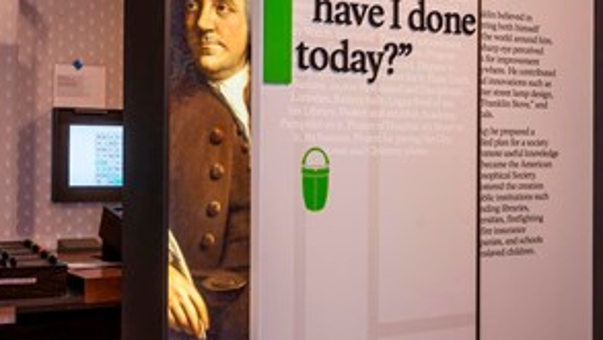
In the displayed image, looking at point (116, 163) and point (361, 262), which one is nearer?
point (361, 262)

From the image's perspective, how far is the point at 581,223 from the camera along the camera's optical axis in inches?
116

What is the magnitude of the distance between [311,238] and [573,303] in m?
0.98

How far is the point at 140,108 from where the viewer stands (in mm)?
2213

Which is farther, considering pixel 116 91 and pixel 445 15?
pixel 116 91

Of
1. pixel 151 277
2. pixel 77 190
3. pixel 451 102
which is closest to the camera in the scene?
pixel 151 277

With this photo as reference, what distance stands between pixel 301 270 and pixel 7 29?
10.8ft

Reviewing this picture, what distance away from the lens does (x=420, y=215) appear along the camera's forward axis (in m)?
2.51

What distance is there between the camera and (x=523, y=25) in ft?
9.26

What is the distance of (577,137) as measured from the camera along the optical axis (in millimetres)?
2926

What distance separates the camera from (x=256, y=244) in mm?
2212

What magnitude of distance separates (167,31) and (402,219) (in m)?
0.75

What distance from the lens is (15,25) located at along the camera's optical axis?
5.12 meters

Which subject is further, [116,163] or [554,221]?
[116,163]

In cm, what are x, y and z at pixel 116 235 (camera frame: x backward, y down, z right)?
(-460, 30, -83)

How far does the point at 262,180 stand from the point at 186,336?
406mm

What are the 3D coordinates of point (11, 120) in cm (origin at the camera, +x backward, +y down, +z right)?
(-513, -25, -147)

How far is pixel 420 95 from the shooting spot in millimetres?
2496

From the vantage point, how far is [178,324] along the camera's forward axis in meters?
2.29

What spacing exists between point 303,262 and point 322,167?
0.21m

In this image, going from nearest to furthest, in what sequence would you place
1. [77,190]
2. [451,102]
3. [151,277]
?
[151,277] < [451,102] < [77,190]

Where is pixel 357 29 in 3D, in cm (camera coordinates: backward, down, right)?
(-237, -32, 13)

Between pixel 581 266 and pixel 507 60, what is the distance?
0.62 m
